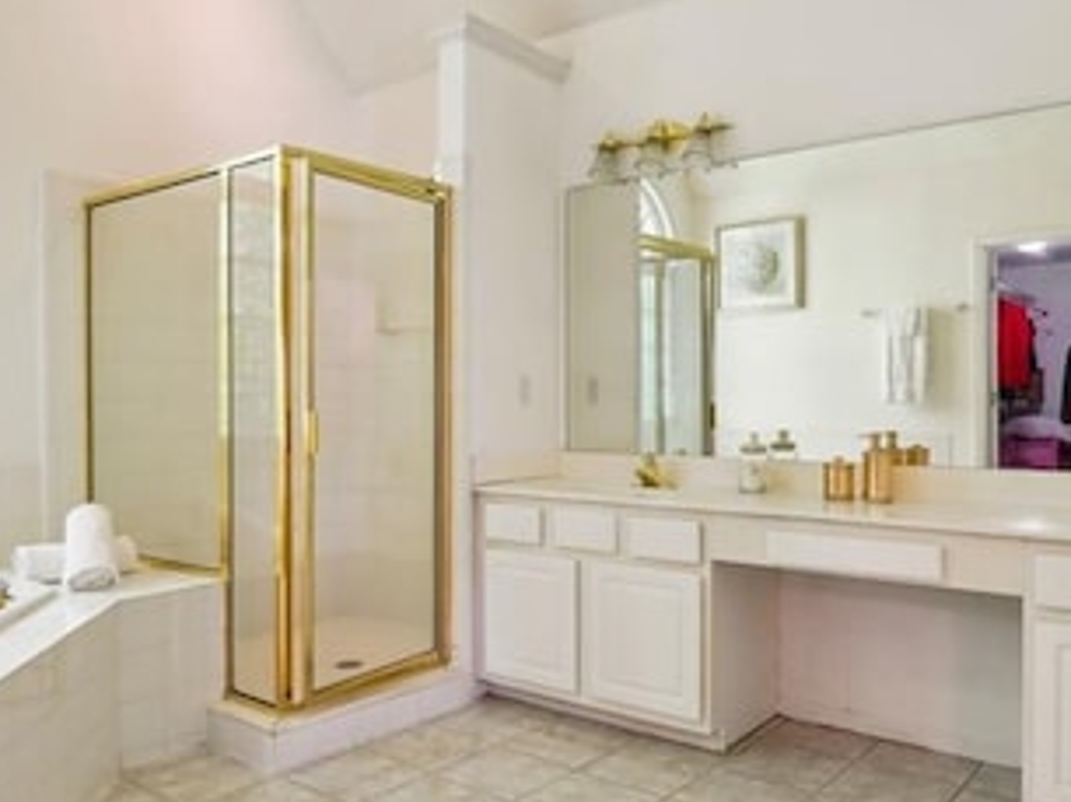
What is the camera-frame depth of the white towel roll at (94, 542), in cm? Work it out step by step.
Edge pixels: (90, 503), (90, 591)
Physical span across the view ≈ 28.3 cm
Apparent span = 591 − 503 = 88 px
Focal length ≈ 920 px
Distance = focal length × physical span / apparent span = 920 × 28.3 / 88 = 295.9 cm
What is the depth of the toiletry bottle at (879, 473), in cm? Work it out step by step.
Edge pixels: (880, 433), (877, 504)
Physical span across the view ≈ 23.5 cm
Apparent span = √((880 − 877)² + (504 − 433)²) = 71 px
Distance = focal length × physical span / apparent span = 920 × 23.5 / 71 = 304.5 cm
